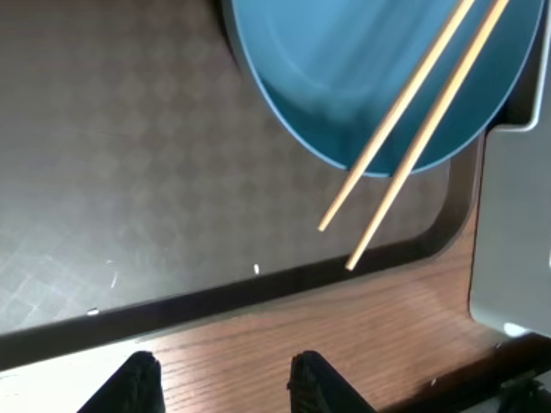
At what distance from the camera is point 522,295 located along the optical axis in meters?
0.376

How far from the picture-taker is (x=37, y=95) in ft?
0.687

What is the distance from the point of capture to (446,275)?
1.292 ft

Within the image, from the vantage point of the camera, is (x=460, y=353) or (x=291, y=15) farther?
(x=460, y=353)

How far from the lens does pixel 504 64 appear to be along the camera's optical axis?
0.298m

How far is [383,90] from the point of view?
306 millimetres

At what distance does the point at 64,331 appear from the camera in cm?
24.0

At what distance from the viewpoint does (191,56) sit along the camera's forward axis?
24.3 cm

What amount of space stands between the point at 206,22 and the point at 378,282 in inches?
8.57

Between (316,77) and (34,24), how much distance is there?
153mm

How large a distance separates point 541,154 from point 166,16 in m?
0.265

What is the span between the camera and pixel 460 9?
0.824 feet

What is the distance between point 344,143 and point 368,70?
0.170 feet

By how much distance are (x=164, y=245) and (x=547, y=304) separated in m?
0.276

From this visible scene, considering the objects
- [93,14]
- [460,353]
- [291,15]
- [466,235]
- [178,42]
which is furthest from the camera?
[460,353]

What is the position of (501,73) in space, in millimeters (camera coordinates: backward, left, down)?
(-298, -131, -79)

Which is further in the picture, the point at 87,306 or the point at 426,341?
the point at 426,341

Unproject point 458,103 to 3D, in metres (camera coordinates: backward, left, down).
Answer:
(-0.300, -0.108, -0.061)

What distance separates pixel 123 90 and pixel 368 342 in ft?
0.837

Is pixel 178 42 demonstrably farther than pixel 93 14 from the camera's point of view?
Yes

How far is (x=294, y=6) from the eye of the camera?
263mm

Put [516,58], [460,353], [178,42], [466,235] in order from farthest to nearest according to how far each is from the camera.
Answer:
[460,353]
[466,235]
[516,58]
[178,42]

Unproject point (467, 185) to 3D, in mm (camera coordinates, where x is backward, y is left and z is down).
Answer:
(-358, -135, -15)
